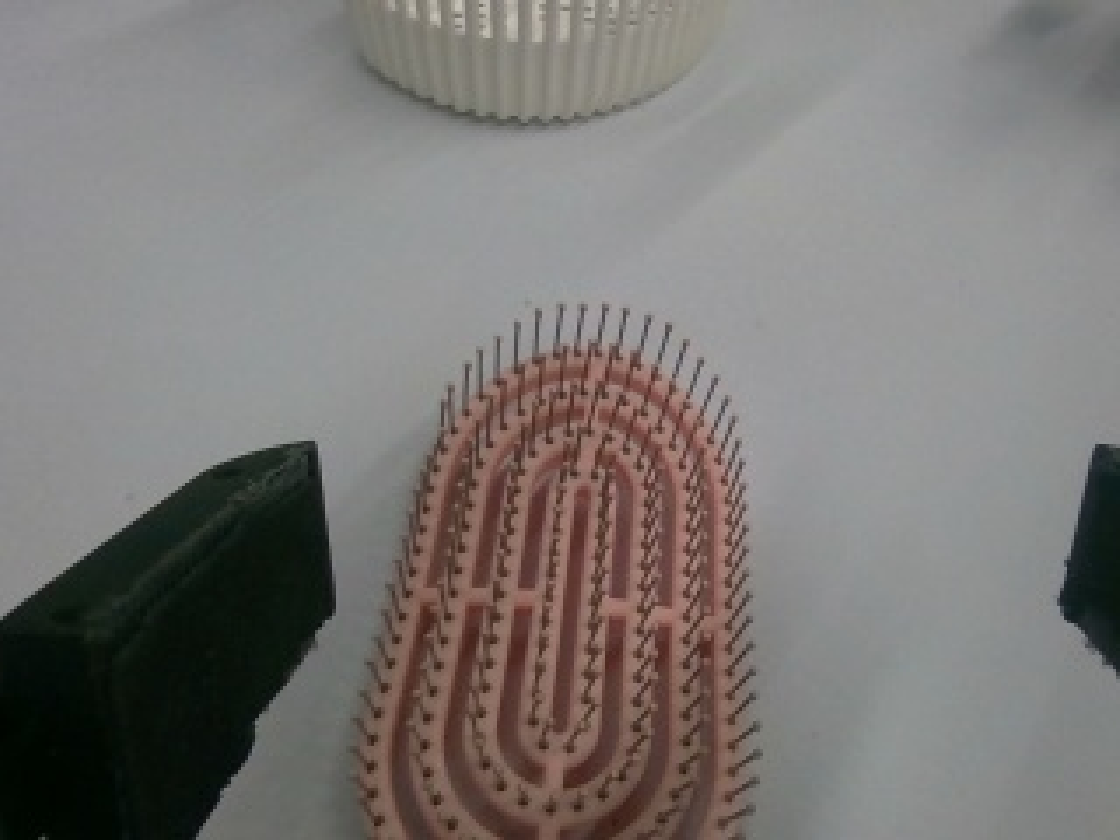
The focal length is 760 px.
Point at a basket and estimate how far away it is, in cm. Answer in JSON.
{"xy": [533, 54], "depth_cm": 23.3}
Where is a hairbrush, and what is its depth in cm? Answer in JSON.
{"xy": [579, 596], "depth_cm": 16.1}
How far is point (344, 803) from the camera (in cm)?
14.1
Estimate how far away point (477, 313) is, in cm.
21.1
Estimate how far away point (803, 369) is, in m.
0.214
